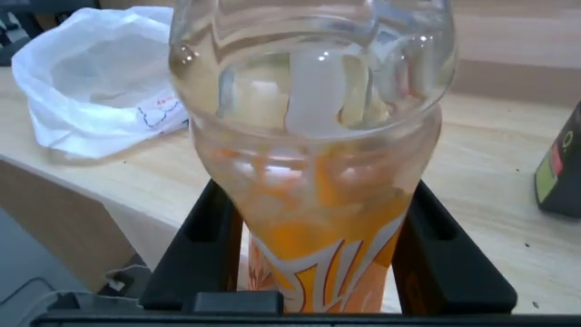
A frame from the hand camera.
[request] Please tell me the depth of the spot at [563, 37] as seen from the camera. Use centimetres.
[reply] around 46.0 centimetres
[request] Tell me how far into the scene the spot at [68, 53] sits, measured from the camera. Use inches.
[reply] around 19.0 inches
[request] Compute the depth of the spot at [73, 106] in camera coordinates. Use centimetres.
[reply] around 46.5 centimetres
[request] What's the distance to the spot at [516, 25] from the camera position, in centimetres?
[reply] around 47.2 centimetres
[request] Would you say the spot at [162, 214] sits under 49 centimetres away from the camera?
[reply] yes
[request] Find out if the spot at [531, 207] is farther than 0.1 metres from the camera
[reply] yes
